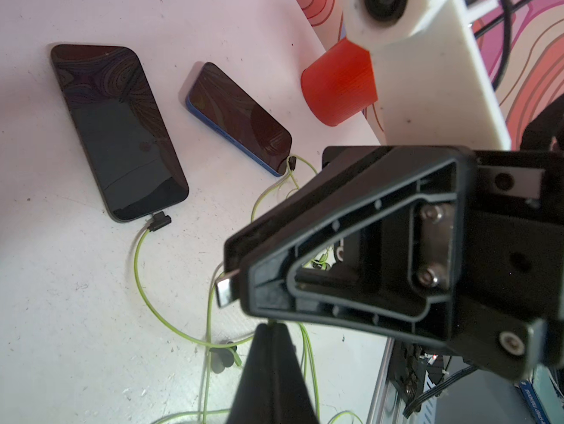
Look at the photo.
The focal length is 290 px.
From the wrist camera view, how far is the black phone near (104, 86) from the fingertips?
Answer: 24.6 cm.
